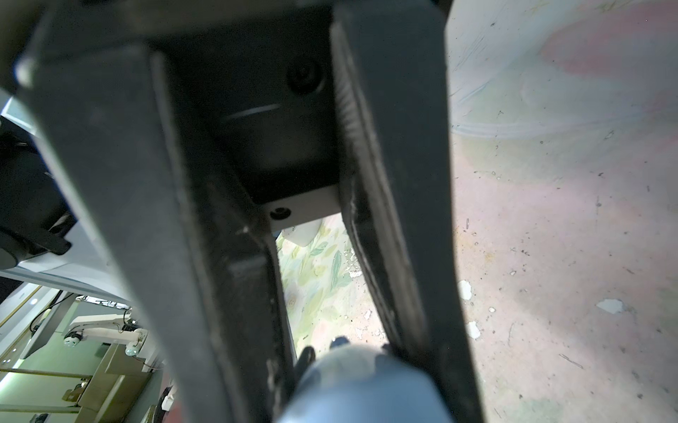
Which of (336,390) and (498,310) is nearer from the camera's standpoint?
(336,390)

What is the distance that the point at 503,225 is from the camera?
0.240 meters

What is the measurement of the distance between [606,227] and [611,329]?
7.2 cm

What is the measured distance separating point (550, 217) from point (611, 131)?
85mm

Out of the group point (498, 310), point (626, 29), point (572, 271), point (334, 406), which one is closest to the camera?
point (334, 406)

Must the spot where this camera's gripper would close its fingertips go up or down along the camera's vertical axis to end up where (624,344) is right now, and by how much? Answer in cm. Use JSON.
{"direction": "down", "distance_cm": 2.4}

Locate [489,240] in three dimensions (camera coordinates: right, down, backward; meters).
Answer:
(0.148, 0.019, -0.244)

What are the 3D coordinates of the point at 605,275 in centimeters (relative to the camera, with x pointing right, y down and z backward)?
(19.0, 3.6, -17.3)

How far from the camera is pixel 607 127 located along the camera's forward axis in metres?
0.211

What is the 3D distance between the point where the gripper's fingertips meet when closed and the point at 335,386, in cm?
5.0

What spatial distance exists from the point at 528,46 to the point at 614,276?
292mm

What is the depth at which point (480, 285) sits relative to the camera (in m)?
0.233

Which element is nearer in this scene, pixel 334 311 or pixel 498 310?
pixel 498 310

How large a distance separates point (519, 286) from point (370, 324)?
171 millimetres

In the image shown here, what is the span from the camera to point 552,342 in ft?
0.587

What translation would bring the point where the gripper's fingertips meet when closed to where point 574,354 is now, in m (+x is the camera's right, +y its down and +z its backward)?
(0.163, 0.038, -0.074)

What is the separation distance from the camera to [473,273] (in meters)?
0.242

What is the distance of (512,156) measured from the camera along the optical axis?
264mm

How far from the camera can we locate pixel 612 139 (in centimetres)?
20.5

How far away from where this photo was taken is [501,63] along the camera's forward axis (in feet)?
1.089

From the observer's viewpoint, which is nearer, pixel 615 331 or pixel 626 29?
pixel 615 331

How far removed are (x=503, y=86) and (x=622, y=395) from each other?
1.040 ft

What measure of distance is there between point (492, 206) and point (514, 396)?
0.529ft

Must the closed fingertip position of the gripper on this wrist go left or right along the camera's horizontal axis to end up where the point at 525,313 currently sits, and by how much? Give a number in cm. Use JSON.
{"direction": "right", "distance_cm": 15.1}

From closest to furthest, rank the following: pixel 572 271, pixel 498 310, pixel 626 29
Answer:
pixel 572 271 → pixel 498 310 → pixel 626 29

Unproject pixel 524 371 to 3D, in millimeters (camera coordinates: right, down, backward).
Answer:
(139, 108, -183)

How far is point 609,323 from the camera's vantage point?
0.163 m
